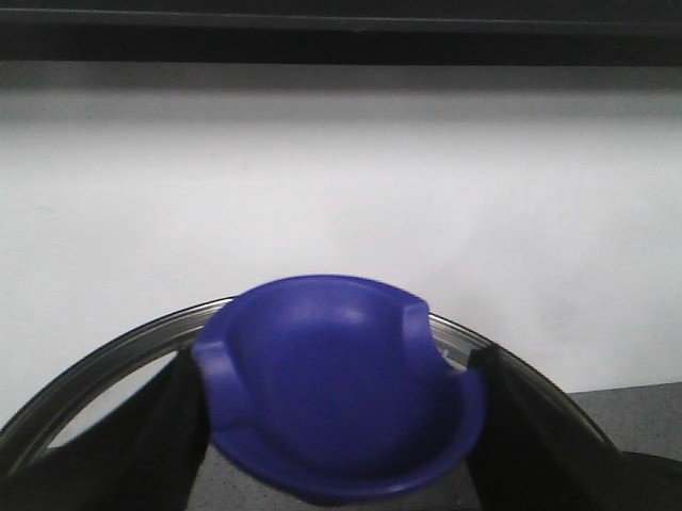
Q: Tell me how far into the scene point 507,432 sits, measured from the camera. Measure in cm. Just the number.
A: 9.1
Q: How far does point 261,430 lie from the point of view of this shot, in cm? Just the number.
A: 10.0
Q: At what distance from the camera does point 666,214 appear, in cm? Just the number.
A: 41.6
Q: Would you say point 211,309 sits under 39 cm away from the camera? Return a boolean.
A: True
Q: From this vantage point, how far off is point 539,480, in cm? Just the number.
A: 7.9
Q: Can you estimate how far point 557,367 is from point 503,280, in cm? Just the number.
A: 11.5
